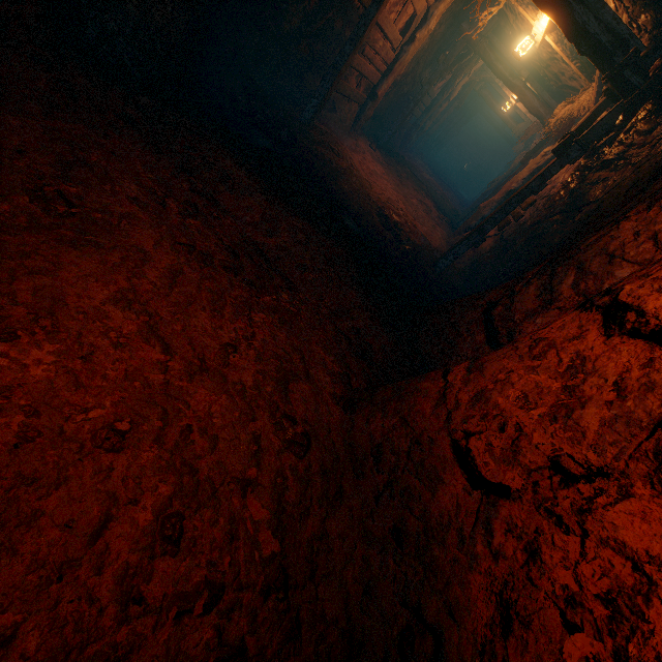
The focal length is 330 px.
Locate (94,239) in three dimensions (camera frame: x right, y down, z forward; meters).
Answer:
(-1.55, -0.60, 2.17)

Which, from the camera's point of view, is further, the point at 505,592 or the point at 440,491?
the point at 440,491

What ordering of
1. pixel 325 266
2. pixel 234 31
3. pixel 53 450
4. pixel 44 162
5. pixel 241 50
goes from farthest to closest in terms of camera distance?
pixel 241 50, pixel 234 31, pixel 325 266, pixel 44 162, pixel 53 450

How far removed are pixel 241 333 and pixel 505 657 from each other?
2184 millimetres

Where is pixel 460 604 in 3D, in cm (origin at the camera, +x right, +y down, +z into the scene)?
(60, 126, 152)

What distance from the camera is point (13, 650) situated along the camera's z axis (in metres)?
1.04

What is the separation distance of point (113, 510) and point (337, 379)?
69.0 inches

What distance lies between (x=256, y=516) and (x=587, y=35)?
721cm

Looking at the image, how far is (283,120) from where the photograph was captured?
6.23 metres

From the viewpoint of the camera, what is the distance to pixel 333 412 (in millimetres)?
2574

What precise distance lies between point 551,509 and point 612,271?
6.50 ft

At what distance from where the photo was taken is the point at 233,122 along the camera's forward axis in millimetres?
4875

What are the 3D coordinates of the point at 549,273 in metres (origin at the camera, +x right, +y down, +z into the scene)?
(1.98, -0.52, 3.00)

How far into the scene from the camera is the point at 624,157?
14.8 feet

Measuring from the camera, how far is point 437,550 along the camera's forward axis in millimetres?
1766

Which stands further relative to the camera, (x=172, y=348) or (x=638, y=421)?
(x=172, y=348)

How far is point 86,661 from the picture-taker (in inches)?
44.1

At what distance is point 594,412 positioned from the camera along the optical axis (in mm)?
1604

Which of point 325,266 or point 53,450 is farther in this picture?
point 325,266

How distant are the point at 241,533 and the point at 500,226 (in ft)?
21.9

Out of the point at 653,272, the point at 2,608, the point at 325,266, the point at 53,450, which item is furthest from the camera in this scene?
the point at 325,266

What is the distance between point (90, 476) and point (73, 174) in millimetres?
2171

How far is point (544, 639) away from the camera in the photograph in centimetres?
122
